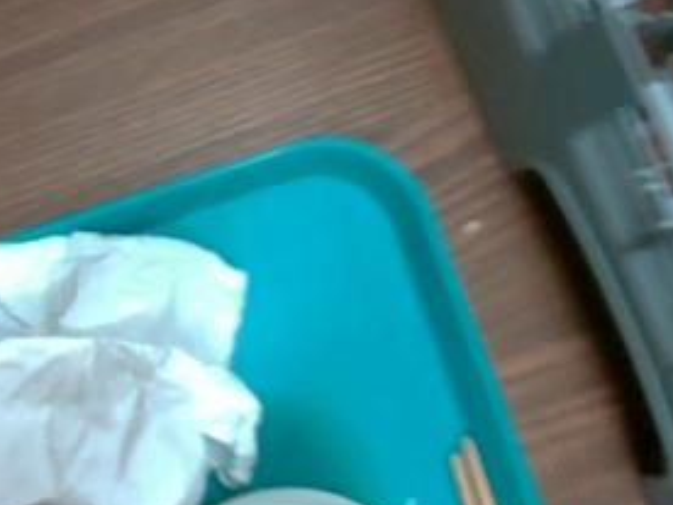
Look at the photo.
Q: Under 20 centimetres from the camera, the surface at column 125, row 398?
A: No
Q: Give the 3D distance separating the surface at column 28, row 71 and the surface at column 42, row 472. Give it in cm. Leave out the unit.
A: 17.8
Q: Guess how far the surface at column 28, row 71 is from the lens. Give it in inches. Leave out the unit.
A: 13.6
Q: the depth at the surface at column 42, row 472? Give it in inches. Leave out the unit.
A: 10.9
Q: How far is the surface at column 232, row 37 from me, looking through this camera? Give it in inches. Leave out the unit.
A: 14.5
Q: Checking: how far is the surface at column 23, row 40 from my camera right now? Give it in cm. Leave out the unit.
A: 34.7
